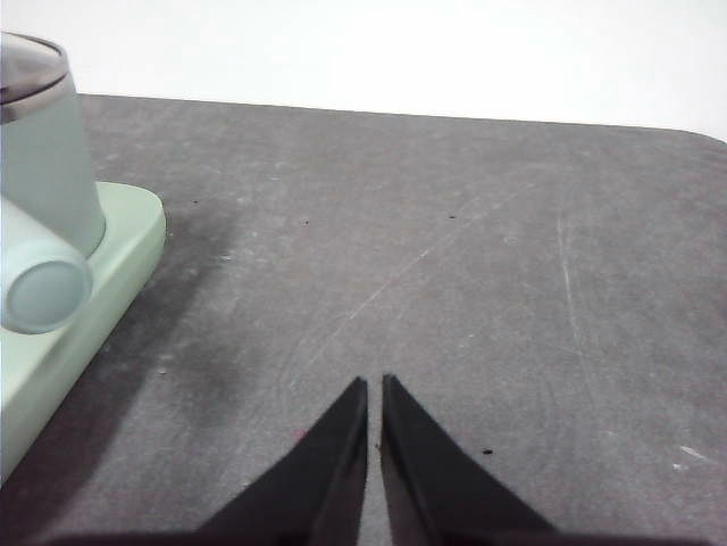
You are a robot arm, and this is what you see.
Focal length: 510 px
25 cm forward along the gripper axis — would that still leave it short of the steamer located at <40, 158>? (yes/no)

no

Which way is the steamer located at <40, 158> from the fingertips, left or right, and how far? Roughly is fine.

15 cm left

To get the steamer located at <40, 158> straight ahead of the gripper, up or down in its camera view?

up

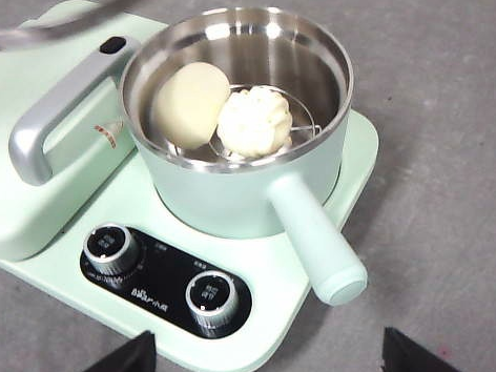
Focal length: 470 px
18 cm forward along the gripper axis — would that still leave it short of the smooth block? (yes/no)

yes

Which way is the smooth block from the fingertips, left or right, and how far? Roughly is fine.

5 cm left

To get the ridged swirled dome straight ahead of the gripper, up or down in its camera view?

up

